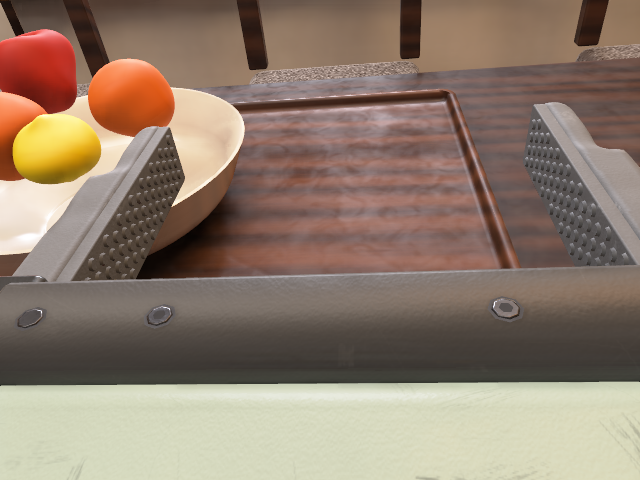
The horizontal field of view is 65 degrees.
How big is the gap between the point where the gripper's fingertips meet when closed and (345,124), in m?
0.618

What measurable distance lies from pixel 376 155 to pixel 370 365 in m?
0.632

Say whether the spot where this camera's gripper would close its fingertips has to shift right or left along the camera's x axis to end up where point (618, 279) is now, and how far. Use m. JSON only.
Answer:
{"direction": "right", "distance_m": 0.035}

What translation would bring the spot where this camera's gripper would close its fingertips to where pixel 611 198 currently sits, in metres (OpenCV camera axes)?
(0.055, 0.022, -0.051)

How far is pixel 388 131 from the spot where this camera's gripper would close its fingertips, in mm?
591

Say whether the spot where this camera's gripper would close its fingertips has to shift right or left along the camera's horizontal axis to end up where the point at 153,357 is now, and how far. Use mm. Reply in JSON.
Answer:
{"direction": "left", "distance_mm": 32}

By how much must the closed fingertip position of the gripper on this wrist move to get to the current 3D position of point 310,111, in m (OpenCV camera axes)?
(-0.024, -0.176, 0.648)

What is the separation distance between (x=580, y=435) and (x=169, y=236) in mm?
477

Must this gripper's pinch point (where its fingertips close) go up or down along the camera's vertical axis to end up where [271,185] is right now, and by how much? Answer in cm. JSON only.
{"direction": "up", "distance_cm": 3.9}

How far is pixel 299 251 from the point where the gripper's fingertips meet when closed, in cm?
37.9

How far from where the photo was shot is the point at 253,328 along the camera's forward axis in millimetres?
72

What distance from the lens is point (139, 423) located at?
61 mm

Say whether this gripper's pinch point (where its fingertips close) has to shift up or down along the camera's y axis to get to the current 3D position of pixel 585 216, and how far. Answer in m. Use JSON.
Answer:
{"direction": "down", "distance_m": 0.025}

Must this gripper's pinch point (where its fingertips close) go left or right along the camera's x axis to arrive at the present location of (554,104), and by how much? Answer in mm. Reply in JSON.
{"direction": "right", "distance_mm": 59}

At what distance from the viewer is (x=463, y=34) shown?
49.13 inches

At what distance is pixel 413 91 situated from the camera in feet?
2.603

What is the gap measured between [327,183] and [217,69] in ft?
2.784

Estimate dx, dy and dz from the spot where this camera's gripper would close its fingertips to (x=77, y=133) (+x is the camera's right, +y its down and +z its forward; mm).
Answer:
(-232, -67, 301)

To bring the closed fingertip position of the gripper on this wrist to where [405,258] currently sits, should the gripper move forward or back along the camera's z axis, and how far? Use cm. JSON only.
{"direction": "forward", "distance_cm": 35.1}

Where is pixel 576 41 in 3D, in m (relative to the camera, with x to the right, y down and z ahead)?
(0.514, -0.398, 1.008)
